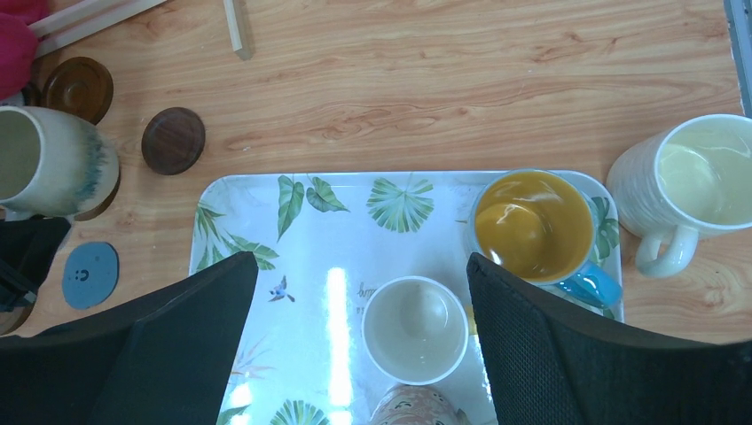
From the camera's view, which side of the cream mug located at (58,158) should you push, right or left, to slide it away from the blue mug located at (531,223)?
right

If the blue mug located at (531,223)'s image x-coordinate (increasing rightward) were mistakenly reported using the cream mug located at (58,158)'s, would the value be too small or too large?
too small

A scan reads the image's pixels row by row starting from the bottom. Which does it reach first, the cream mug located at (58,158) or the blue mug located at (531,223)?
the blue mug

